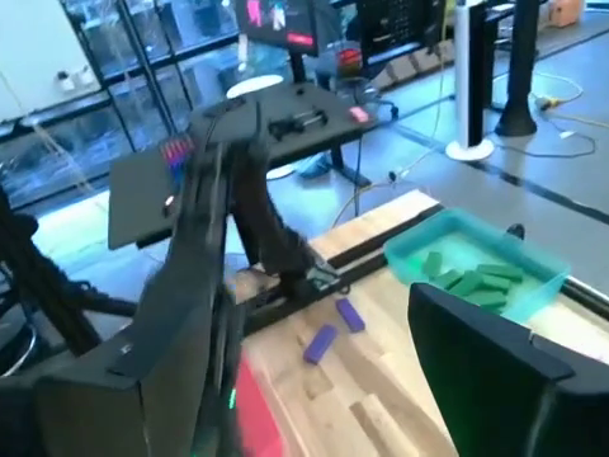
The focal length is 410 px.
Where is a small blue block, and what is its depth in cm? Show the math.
Location: (325, 335)
Opposite edges: (308, 361), (332, 326)
Size in the image = sqrt((332 - 308)^2 + (361 - 326)^2) = 42 px
Actual size: about 7.5 cm
Depth = focal length * actual size / size in the image = 410 * 7.5 / 42 = 73.2 cm
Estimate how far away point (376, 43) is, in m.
2.251
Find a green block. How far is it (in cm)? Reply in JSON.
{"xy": [511, 273], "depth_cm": 72.2}
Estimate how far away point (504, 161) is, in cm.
259.7
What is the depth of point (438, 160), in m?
2.797
